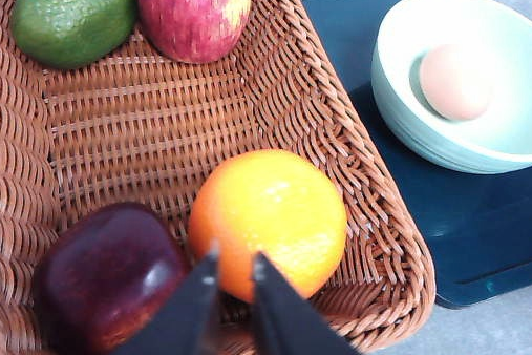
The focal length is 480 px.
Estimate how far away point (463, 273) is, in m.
0.293
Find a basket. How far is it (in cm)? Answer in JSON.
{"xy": [55, 145], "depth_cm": 28.3}
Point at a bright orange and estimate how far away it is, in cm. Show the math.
Position in the image: (267, 201)
Edges: (189, 225), (345, 225)
Size in pixels = 345 - 189 = 156 px
True size: about 7.4 cm
Depth = focal length * true size / size in pixels = 480 * 7.4 / 156 = 22.8 cm
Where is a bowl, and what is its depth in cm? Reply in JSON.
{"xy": [516, 134], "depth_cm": 32.6}
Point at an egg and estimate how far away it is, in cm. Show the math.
Position in the image: (459, 71)
Edges: (420, 81), (494, 81)
Size in pixels = 494 - 420 = 74 px
True size: about 5.2 cm
Depth = focal length * true size / size in pixels = 480 * 5.2 / 74 = 33.7 cm
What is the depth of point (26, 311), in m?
0.203
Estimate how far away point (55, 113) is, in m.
0.293
